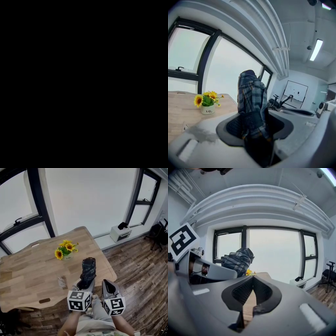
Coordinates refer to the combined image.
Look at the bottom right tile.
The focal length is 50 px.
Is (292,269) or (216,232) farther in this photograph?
(216,232)

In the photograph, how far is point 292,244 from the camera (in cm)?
111.7

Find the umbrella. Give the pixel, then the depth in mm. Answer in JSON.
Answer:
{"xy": [238, 260], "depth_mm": 144}

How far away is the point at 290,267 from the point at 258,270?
0.874m

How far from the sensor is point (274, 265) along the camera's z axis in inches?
45.19

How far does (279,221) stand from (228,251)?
1.437 metres

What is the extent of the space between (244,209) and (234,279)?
1267mm

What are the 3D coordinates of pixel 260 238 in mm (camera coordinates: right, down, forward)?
(209, -341, 1200)

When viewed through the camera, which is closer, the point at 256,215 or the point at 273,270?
the point at 256,215

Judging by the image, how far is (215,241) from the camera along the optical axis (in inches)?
48.89

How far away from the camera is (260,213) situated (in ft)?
2.888

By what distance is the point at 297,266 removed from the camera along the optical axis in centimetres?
107.9

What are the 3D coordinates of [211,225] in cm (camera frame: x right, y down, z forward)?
(-104.6, -66.4, 98.0)

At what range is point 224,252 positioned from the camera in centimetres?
126.0

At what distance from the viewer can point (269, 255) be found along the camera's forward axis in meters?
1.166

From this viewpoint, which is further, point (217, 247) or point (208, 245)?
point (217, 247)

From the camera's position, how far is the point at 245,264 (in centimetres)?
15.4

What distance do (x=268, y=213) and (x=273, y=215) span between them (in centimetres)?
12.0
